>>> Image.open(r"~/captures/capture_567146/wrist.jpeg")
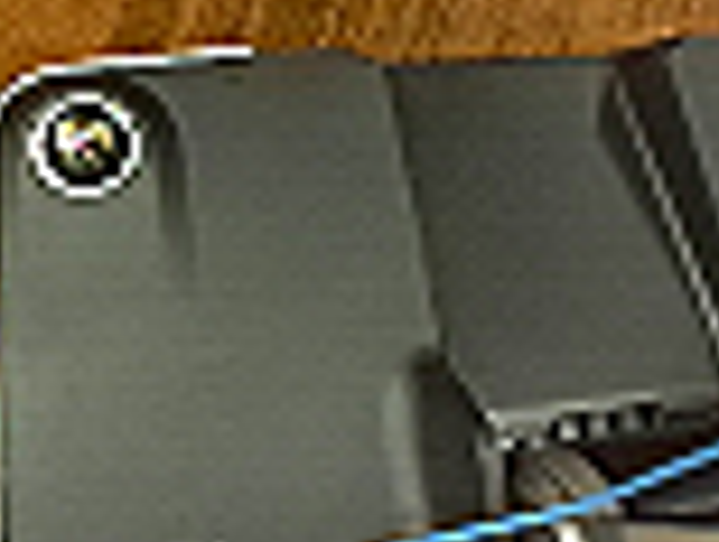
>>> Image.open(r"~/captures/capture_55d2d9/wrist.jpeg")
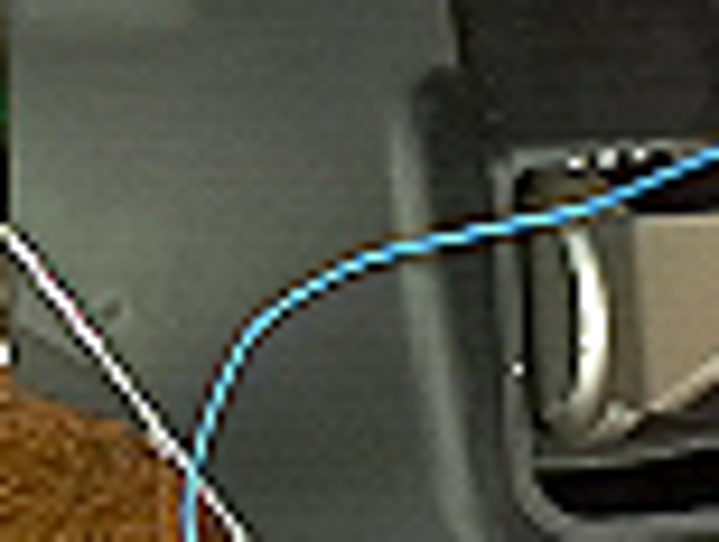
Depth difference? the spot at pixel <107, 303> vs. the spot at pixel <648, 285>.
7.2 cm
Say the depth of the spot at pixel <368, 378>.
41.4 cm
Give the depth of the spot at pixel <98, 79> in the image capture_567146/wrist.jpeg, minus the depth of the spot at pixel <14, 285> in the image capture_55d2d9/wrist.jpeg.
6.3 cm
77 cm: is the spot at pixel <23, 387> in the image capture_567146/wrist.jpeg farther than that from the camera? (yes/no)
no
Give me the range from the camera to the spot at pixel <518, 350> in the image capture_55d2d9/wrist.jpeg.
39.0 cm
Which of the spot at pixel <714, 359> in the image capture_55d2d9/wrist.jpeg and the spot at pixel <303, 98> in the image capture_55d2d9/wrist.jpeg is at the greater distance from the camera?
the spot at pixel <303, 98> in the image capture_55d2d9/wrist.jpeg
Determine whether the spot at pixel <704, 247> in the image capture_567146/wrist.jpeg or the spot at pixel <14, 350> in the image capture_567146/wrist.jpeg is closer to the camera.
the spot at pixel <14, 350> in the image capture_567146/wrist.jpeg
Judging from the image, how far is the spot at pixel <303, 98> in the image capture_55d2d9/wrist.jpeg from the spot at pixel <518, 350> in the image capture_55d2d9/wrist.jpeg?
15.9 cm
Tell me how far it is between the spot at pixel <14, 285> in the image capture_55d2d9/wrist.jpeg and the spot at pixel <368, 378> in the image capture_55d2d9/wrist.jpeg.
17.0 cm
